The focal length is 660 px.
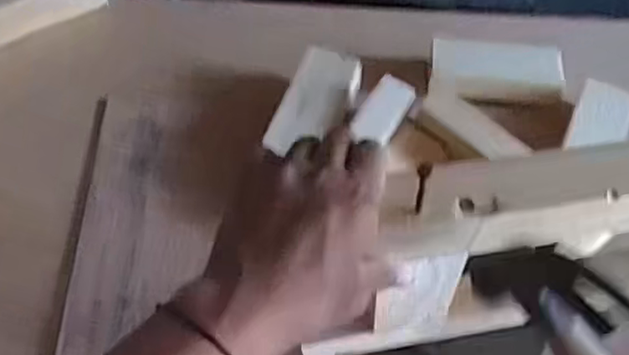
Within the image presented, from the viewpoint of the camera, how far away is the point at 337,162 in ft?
1.207

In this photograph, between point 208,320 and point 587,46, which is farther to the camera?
point 587,46

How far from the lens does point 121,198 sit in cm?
70.1

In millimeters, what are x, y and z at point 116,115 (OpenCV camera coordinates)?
(-223, -70, 746)

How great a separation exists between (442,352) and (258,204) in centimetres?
32.0

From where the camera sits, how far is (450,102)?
688mm

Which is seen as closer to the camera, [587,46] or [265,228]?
[265,228]

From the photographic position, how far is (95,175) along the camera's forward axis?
715 mm

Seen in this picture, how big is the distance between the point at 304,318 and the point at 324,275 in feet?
0.077

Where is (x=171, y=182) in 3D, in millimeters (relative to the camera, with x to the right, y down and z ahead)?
(-155, 5, 716)

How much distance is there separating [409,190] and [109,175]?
1.046 ft

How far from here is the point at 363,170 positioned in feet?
1.192

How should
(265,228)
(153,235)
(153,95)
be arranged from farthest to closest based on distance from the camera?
1. (153,95)
2. (153,235)
3. (265,228)

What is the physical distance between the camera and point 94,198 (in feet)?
2.296

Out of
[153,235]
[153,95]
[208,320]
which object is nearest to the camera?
[208,320]

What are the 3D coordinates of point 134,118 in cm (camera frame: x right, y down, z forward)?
(-20.2, -6.6, 74.4)

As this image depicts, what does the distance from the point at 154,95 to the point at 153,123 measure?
0.121 ft

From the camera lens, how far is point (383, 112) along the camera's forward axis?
68.9 centimetres

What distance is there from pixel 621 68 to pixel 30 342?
2.390ft

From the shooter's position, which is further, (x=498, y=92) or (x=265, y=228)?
(x=498, y=92)

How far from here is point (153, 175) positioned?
71.6 centimetres

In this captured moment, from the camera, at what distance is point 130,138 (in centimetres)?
73.3

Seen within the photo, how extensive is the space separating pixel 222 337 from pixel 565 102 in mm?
564
